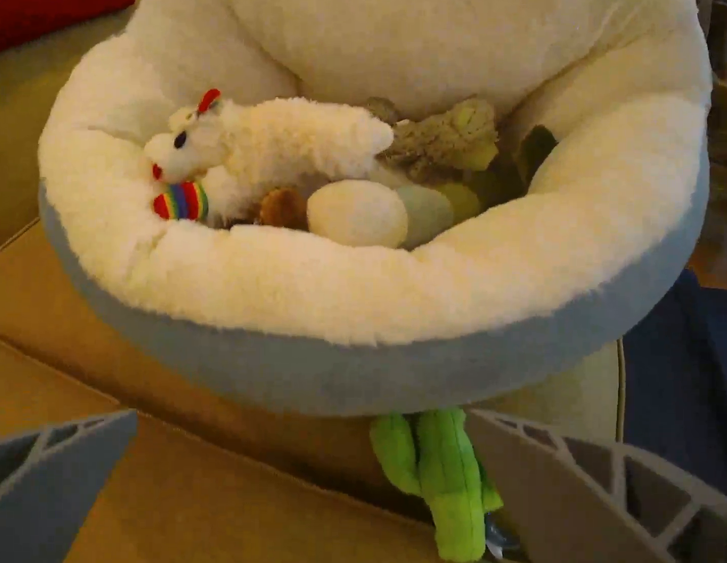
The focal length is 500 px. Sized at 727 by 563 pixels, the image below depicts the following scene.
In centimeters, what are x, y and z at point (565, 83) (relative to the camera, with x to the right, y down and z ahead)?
(16.0, -15.4, 38.8)

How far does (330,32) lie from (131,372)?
33.1 centimetres

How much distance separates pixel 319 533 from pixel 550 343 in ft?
0.609

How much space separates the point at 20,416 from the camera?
35.9 centimetres

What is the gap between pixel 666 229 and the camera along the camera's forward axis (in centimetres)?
25.9

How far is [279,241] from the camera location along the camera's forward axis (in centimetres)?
25.2

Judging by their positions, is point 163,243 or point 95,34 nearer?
point 163,243

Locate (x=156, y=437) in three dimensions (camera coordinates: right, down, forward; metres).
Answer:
(-0.159, 0.123, 0.366)

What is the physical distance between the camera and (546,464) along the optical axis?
0.291ft

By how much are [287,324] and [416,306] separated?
0.191ft

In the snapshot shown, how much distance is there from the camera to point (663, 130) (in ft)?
0.999

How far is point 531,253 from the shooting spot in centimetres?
24.2

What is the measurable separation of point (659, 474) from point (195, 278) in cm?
20.3

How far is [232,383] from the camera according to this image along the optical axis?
9.56 inches

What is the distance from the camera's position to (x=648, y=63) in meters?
0.342

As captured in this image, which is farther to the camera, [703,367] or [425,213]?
[703,367]

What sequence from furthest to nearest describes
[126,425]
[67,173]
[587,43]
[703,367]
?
1. [703,367]
2. [587,43]
3. [67,173]
4. [126,425]

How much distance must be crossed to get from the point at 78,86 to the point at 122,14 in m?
0.504

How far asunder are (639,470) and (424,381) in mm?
156

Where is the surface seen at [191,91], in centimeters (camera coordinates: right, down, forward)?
(-14.8, -16.9, 41.6)

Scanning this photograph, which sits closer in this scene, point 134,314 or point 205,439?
point 134,314

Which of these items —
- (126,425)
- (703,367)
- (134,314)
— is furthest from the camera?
(703,367)

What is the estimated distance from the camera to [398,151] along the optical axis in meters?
0.418
